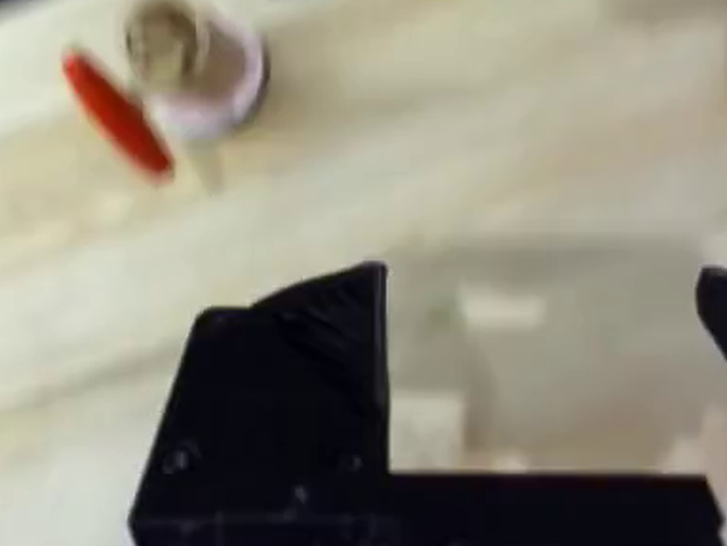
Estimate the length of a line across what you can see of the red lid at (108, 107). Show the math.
True span ≈ 7.0 cm
Endpoints: (63, 62), (170, 169)
Span in the image = √((170 - 63)² + (169 - 62)²) = 151 px
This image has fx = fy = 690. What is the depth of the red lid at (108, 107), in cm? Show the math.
Distance = focal length · true span / span in the image = 690 · 7.0 / 151 = 32.0 cm
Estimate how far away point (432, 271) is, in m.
0.414
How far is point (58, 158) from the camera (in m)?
0.469
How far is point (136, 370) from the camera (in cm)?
43.2
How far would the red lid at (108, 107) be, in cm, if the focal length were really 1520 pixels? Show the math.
Distance = focal length · true span / span in the image = 1520 · 7.0 / 151 = 70.5 cm
